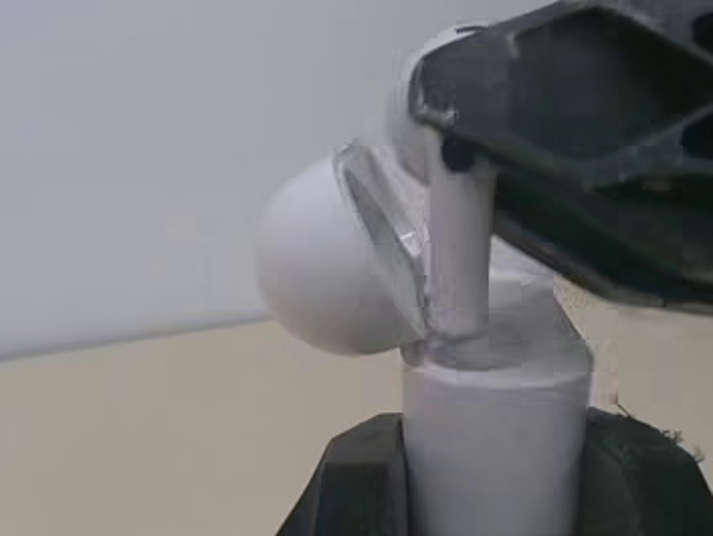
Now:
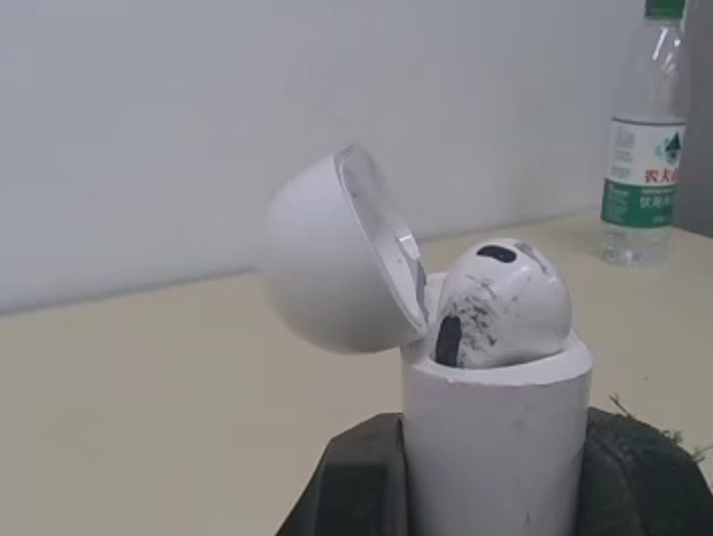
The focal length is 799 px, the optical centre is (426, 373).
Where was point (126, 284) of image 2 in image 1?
[135, 330]
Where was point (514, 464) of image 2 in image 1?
moved
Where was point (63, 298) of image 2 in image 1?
[73, 343]
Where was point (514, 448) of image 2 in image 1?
moved
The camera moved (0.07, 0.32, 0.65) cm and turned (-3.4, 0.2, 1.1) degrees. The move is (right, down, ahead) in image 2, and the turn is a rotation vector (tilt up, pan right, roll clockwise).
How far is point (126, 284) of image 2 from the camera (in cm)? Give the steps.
Match in image 1: (135, 330)
Lens distortion: small
Corrected for the turn = (135, 330) rotated by (3.4, -0.2, -1.1) degrees = (129, 288)
Shift in y = 288 - 284 = 4 px, too small to triangulate
Depth by eye ~ 60.9 cm
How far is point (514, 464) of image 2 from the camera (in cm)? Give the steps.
Match in image 1: it moved, so can't triangulate
Depth by eye ~ 8.0 cm
